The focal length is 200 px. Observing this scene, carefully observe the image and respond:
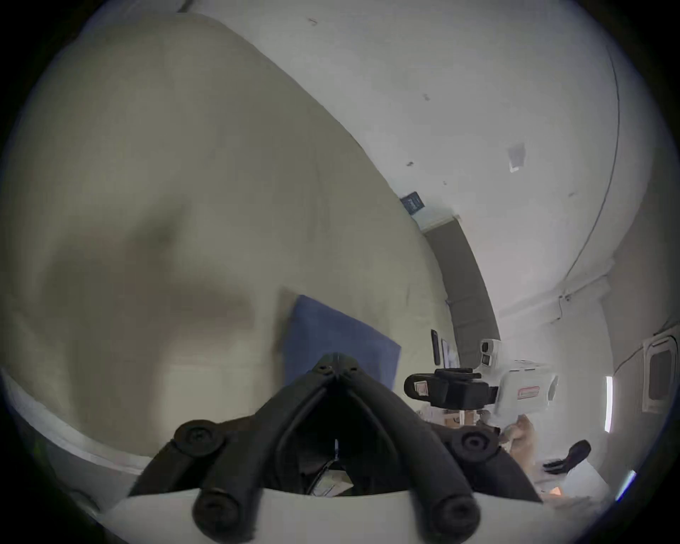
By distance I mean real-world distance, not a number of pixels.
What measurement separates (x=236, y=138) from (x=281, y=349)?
30.8 cm

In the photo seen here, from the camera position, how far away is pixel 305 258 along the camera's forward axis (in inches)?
11.41

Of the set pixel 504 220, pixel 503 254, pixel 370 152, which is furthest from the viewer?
pixel 503 254

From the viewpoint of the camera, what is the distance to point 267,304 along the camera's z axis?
21.5 centimetres

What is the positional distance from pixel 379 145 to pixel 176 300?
1.195 meters

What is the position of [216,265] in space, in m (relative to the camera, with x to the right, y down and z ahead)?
(-0.125, -0.007, 0.177)

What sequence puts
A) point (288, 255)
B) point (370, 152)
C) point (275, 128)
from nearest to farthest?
1. point (288, 255)
2. point (275, 128)
3. point (370, 152)

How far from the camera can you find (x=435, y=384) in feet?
0.722

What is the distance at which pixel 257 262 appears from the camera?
22.1 centimetres

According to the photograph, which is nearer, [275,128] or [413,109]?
[275,128]

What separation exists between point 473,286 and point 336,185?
1108 millimetres

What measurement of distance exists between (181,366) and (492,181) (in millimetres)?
1780

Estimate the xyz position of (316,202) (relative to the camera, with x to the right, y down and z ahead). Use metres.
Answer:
(-0.045, -0.132, 0.358)

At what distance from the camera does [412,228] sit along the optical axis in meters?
1.159

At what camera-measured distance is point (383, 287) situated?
18.93 inches

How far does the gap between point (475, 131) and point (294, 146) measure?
3.852 ft

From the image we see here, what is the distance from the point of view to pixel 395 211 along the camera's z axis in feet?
3.026

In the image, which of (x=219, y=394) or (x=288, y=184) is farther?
(x=288, y=184)

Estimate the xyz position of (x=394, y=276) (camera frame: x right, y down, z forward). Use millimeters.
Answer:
(156, 9, 573)

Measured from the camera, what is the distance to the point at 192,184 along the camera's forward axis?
16.8 cm

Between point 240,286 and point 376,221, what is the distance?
500 millimetres

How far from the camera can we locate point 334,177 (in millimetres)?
468

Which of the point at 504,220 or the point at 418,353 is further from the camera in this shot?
the point at 504,220
